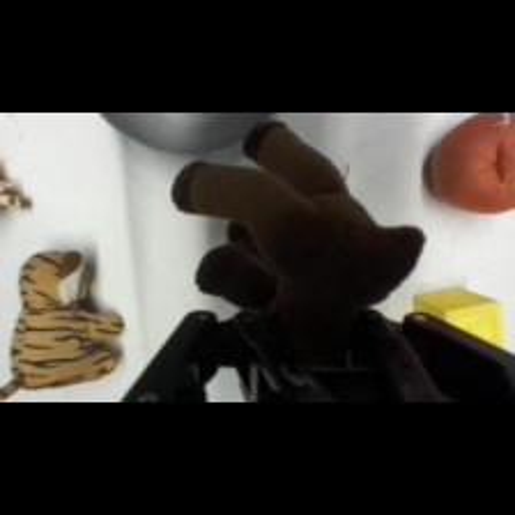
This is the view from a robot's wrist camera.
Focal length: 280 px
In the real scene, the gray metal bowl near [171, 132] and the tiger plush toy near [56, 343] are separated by 22.4 centimeters, point to point.
